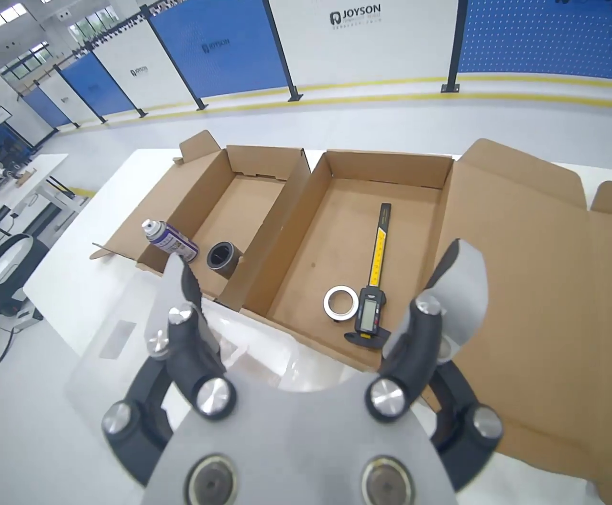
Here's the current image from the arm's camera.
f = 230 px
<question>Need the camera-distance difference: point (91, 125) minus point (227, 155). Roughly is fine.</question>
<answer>378 cm</answer>
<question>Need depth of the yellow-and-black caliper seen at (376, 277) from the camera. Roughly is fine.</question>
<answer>33 cm</answer>
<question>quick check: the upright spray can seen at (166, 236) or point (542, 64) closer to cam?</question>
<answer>The upright spray can seen at (166, 236)</answer>
